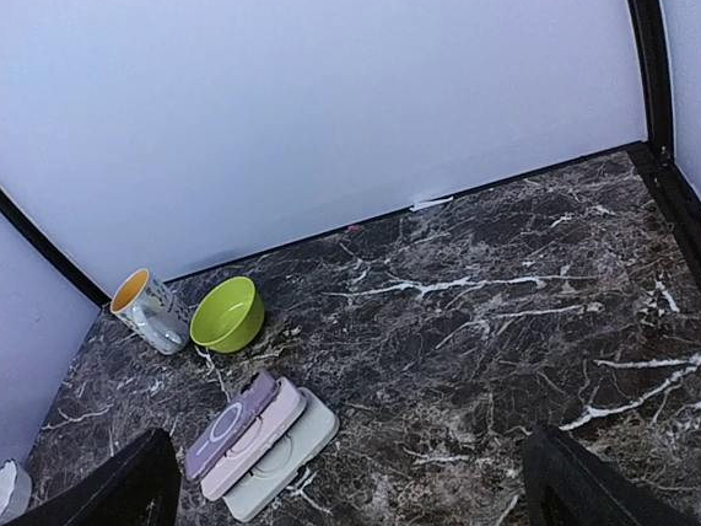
From the lens, the phone case at (286, 407) is about 15.4 inches away.
The side-to-side move that centers the gripper on the phone case at (286, 407) is 2.5 inches to the left.
